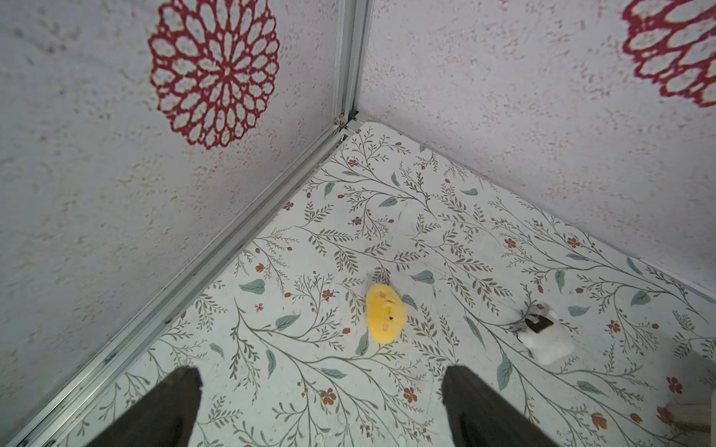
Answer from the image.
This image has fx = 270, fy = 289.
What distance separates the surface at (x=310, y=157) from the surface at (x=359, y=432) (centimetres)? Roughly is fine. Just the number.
41
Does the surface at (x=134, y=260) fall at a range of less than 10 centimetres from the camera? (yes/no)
No
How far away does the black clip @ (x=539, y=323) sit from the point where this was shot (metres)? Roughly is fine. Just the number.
0.34
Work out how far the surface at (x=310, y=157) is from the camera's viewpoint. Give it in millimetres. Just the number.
508
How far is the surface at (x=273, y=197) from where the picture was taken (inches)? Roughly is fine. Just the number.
18
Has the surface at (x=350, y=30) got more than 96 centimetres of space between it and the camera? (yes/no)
No
